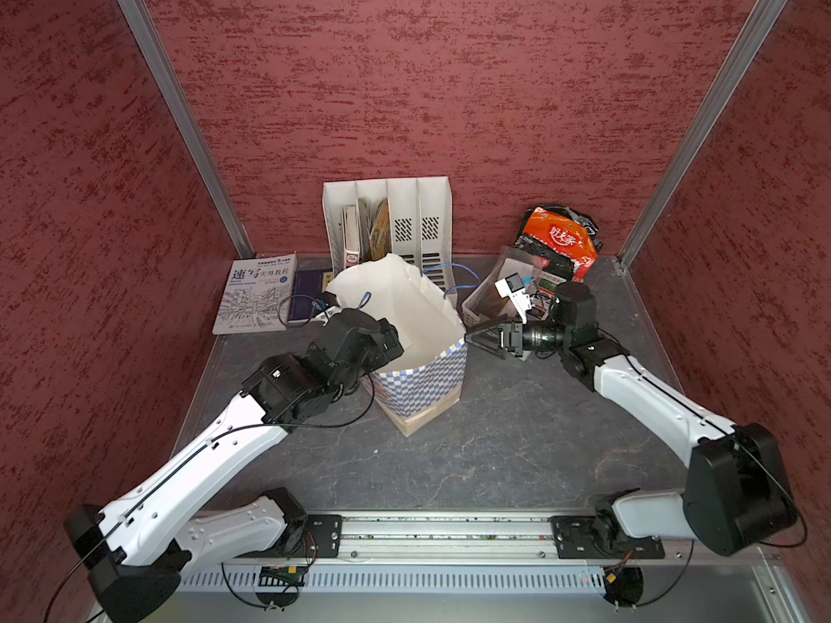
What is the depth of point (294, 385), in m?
0.458
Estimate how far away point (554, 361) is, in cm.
100.3
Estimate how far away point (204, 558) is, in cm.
50.0
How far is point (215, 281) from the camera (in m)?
1.095
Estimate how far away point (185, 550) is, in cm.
47.3
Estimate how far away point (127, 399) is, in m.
0.758
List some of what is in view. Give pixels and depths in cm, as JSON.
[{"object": "aluminium base rail", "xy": [363, 538], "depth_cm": 76.6}, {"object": "white sketch book", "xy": [257, 293], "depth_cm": 111.7}]
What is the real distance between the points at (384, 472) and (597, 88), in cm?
95.5
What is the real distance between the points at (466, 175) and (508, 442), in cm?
67.2
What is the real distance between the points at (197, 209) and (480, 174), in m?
0.730
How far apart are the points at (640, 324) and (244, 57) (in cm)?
118.1
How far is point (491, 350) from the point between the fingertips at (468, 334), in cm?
7.8
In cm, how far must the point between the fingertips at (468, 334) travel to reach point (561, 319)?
17.2
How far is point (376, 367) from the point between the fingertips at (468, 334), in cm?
21.0
